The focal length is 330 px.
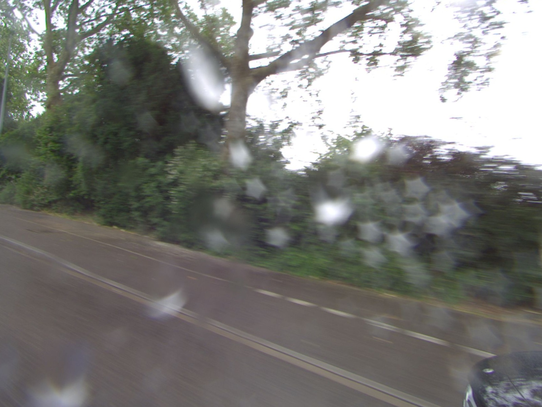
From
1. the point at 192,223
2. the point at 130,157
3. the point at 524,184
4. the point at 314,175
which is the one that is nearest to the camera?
the point at 524,184

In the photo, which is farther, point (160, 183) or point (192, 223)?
point (160, 183)

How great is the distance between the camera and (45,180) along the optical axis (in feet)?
57.4

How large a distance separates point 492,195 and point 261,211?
5.82 meters

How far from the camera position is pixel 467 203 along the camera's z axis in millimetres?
8623

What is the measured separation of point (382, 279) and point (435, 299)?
3.77 ft

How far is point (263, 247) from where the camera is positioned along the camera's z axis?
31.6 feet

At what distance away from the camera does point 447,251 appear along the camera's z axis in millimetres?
8082

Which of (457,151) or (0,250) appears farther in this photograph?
(457,151)

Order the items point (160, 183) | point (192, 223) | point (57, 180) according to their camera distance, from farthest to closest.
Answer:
point (57, 180) > point (160, 183) > point (192, 223)

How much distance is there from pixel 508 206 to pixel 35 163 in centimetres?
2093

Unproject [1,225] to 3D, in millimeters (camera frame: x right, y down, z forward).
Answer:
(-8683, 671, 10507)

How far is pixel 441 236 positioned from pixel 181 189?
7.40m

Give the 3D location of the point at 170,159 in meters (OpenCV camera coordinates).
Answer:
(-3.62, -1.50, 11.90)

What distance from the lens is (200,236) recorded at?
34.2 ft

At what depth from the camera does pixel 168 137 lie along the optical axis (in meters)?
11.8

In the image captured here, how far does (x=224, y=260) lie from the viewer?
30.4 ft

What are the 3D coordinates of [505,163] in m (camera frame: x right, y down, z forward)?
(4.98, -0.80, 7.28)

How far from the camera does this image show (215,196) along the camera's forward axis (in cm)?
1018

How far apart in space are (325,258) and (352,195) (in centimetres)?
175

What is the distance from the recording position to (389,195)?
10.3 metres

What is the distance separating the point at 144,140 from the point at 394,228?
9.44 metres

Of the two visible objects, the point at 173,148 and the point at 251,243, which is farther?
the point at 173,148
